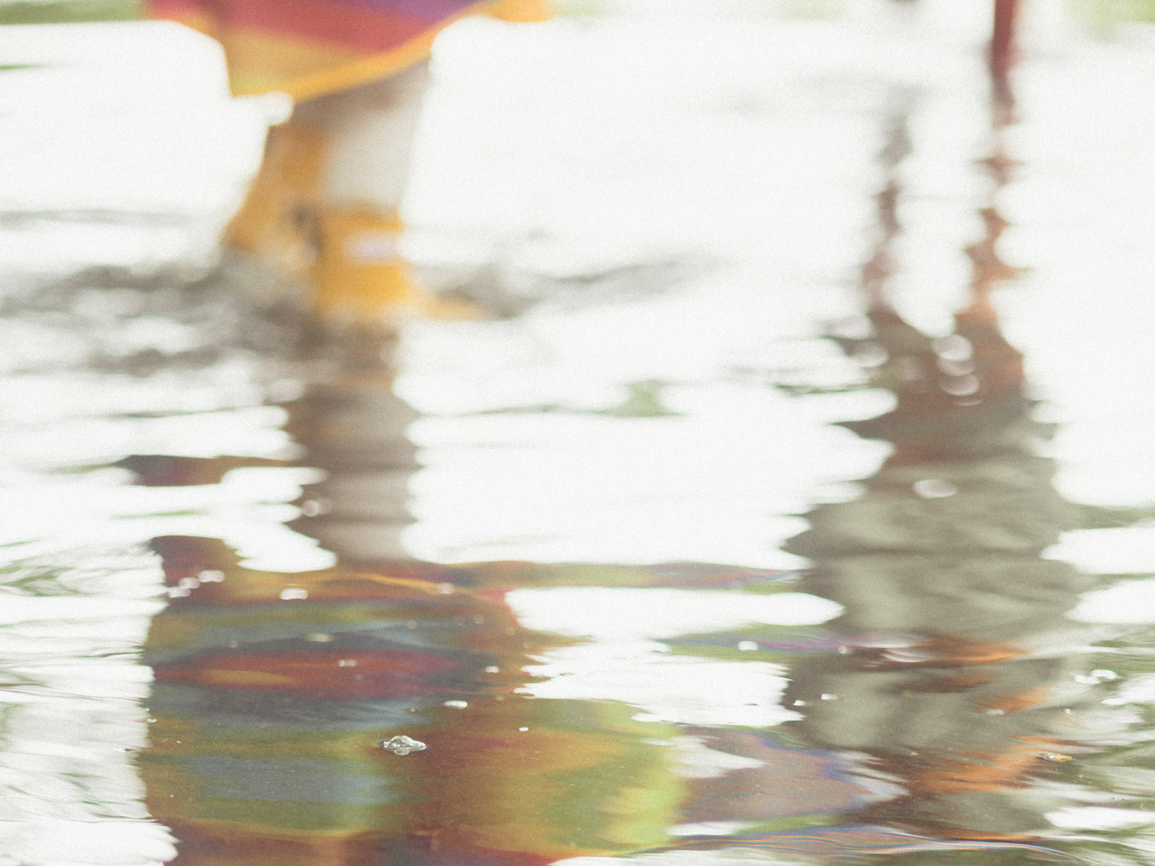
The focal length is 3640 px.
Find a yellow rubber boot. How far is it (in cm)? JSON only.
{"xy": [369, 272], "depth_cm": 309.1}
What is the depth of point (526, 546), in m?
2.42
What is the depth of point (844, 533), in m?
2.43
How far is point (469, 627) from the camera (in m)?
2.28
